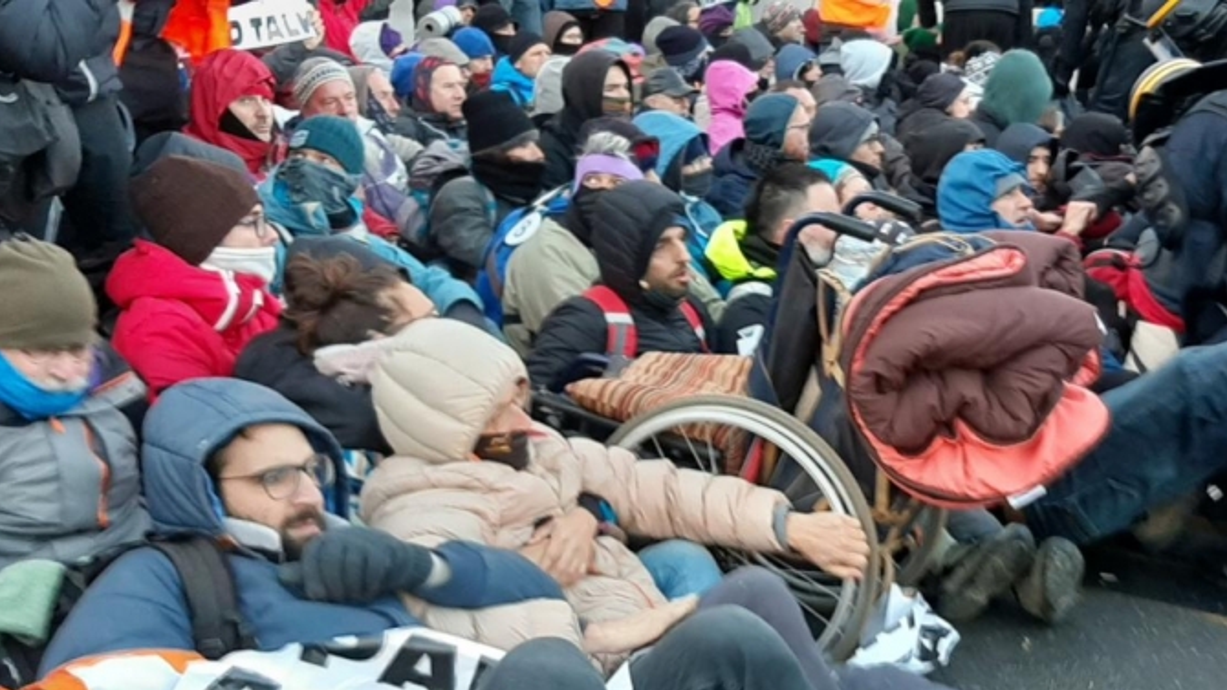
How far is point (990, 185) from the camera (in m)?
4.836
